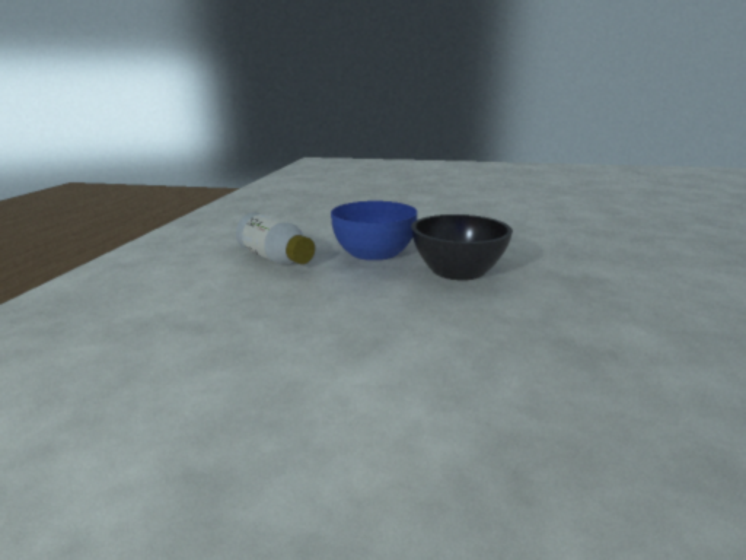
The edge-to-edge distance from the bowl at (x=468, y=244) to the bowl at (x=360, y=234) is 0.3 inches.
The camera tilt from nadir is 67°.
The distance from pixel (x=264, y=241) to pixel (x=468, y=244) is 8.6 inches.
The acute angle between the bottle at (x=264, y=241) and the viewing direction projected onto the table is 45°.
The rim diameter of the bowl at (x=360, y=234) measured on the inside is 3.9 inches.
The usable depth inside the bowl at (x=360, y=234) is 1.8 inches.
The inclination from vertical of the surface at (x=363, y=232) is 5°.
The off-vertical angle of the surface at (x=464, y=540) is 90°.
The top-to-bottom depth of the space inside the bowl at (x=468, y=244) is 1.8 inches.
